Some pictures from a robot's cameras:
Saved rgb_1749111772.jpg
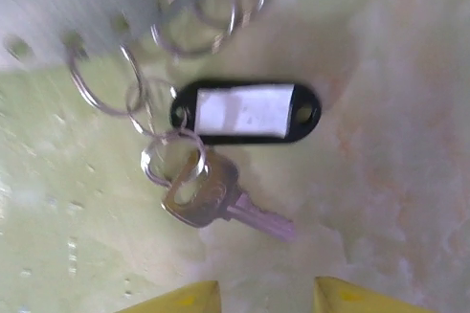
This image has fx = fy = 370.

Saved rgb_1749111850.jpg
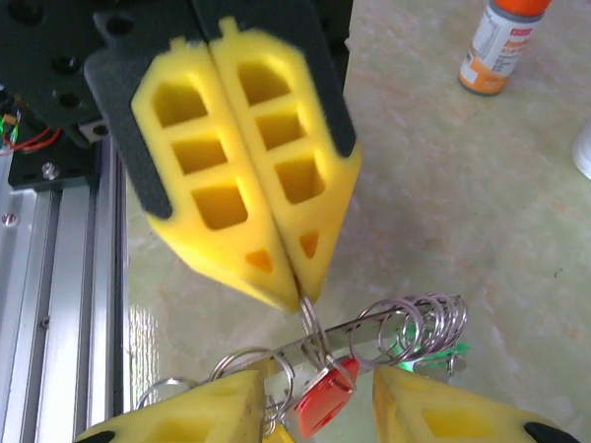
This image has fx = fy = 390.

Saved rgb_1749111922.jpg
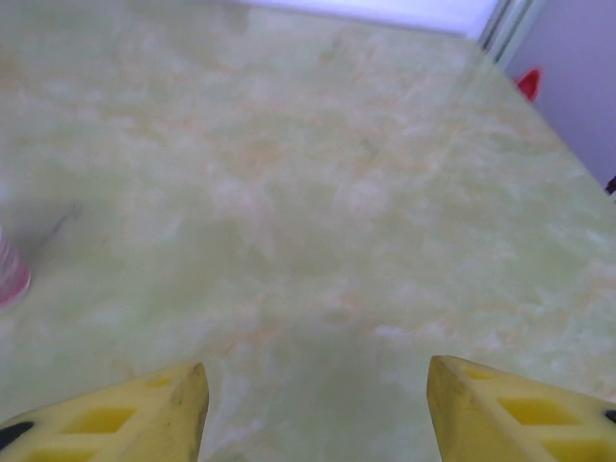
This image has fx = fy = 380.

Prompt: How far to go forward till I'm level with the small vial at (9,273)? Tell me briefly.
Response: 5.5 cm along the approach axis.

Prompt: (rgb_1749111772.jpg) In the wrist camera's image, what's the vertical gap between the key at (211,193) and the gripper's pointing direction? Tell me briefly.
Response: Looks like 0.7 cm up.

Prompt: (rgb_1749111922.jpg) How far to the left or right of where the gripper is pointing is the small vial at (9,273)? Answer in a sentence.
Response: It comes to 11.9 cm left.

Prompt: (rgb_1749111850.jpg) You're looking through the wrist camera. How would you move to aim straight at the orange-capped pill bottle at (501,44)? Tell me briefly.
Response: 18.5 cm right and 8.7 cm up, then it's aligned.

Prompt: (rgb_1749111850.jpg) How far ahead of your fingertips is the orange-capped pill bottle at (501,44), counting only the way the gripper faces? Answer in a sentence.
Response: That'd be 35.0 cm.

